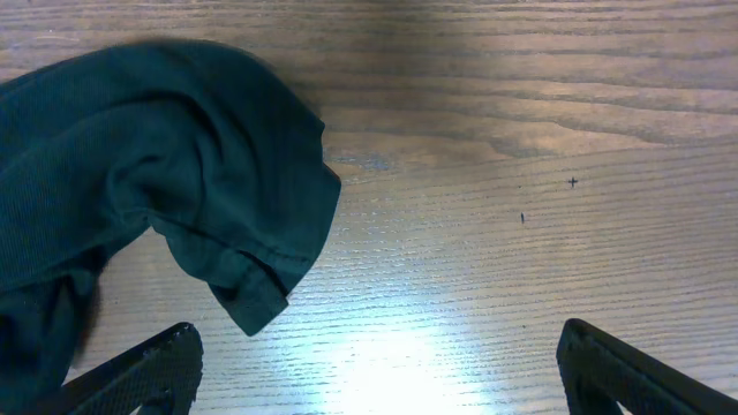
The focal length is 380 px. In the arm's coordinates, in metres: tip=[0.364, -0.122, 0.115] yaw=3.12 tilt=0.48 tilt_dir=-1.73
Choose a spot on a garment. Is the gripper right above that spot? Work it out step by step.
Garment: pixel (159, 137)
Going straight down, the gripper lands at: (353, 269)
Gap right in the picture ~ -0.098 m
Gap up in the picture ~ 0.069 m
Picture right, in the arm's axes = (cos(yaw), sin(yaw)) = (cos(3.12), sin(3.12)) = (-1.000, 0.022)
Picture up, in the arm's axes = (-sin(yaw), cos(yaw)) = (-0.022, -1.000)
Move = gap right * picture right + gap up * picture up = -0.098 * (-1.000, 0.022) + 0.069 * (-0.022, -1.000) = (0.096, -0.071) m
Goal = tip + move = (0.364, -0.122) + (0.096, -0.071) = (0.460, -0.193) m
Length of the move = sqrt(0.096**2 + (-0.071)**2) = 0.119 m
Lined up (within 0.02 m)? 0.119 >= 0.02, so no
